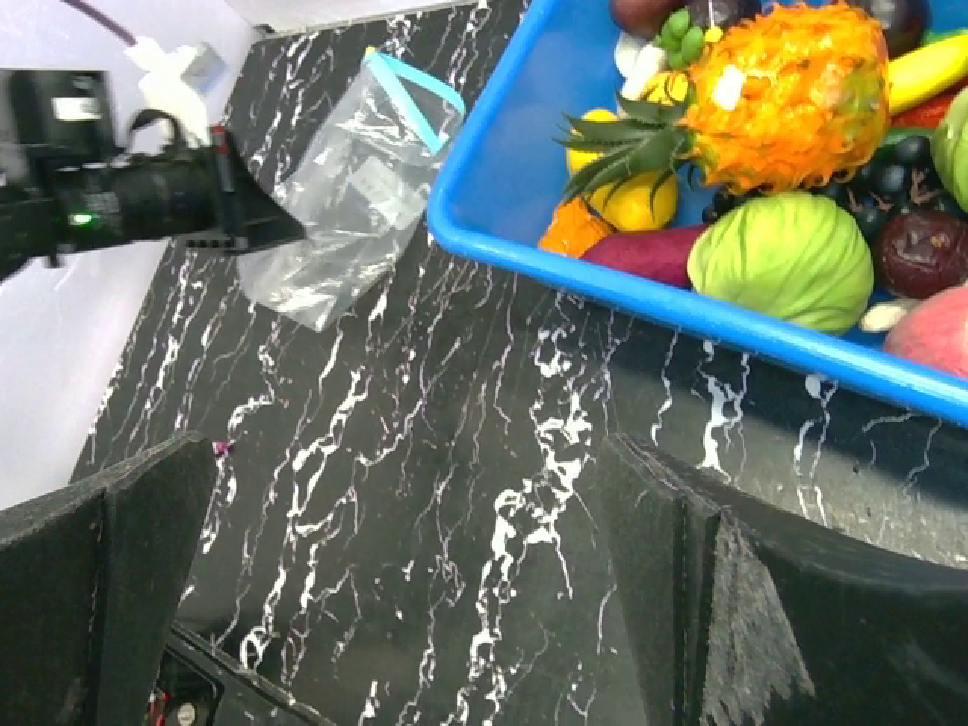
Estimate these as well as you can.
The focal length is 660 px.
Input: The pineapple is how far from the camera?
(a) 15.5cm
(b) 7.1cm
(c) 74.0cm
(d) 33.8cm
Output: (d) 33.8cm
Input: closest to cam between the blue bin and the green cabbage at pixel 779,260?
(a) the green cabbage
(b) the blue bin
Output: (a) the green cabbage
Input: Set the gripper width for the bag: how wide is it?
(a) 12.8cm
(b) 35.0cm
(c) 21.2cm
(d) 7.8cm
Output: (a) 12.8cm
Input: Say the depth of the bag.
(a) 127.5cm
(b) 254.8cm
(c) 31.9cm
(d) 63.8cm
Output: (d) 63.8cm
